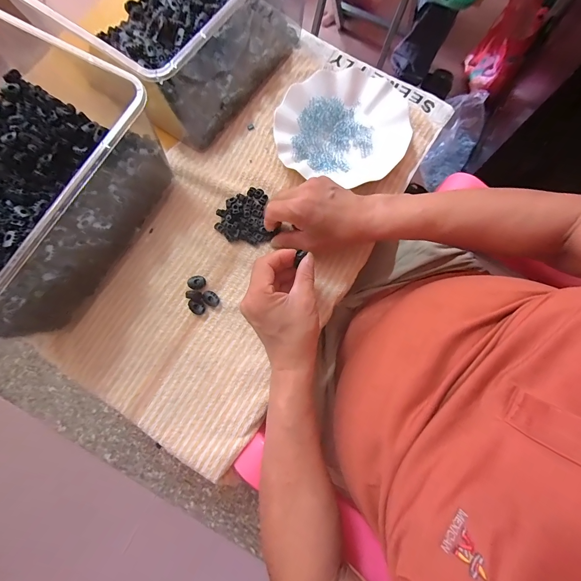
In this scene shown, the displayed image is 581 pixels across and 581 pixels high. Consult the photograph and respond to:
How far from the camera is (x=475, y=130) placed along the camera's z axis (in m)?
0.859

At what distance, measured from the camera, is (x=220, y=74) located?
0.403m

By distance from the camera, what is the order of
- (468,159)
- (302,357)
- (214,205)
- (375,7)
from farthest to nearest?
(375,7), (468,159), (214,205), (302,357)

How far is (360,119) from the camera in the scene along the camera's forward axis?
0.423 m

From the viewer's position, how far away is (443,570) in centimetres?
18.1

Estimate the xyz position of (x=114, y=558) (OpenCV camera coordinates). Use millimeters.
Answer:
(-640, 976, 1060)

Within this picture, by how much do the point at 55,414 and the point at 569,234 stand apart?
3.962 feet

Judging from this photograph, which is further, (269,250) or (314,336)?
(269,250)

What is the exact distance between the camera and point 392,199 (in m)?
0.334

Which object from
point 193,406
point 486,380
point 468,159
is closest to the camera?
point 486,380

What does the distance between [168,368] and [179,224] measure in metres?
0.194

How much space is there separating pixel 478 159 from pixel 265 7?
2.488 feet

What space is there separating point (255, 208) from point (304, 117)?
6.05 inches

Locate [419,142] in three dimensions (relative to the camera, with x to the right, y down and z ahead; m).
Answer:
(0.186, -0.214, 0.420)

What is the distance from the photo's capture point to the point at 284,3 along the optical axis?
42.70 inches

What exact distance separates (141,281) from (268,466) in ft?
0.909

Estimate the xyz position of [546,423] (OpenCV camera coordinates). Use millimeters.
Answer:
(161, 84, 183)

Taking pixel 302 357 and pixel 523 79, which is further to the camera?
pixel 523 79

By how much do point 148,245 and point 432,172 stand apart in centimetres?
88.3

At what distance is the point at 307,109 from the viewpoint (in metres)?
0.419

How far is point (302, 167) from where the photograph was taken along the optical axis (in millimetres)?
395

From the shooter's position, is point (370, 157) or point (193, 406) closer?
point (193, 406)

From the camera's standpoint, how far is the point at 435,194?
33.3 cm
